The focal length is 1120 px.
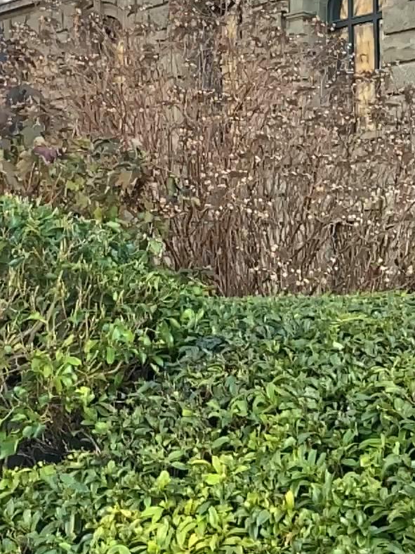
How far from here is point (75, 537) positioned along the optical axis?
342 centimetres

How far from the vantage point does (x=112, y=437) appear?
152 inches

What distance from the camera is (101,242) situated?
15.3 feet

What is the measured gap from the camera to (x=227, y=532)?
10.4ft

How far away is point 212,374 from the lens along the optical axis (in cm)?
406

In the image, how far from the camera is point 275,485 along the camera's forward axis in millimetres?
3276

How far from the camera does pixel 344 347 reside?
3.98 m

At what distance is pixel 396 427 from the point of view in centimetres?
334

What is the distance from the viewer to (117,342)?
429cm
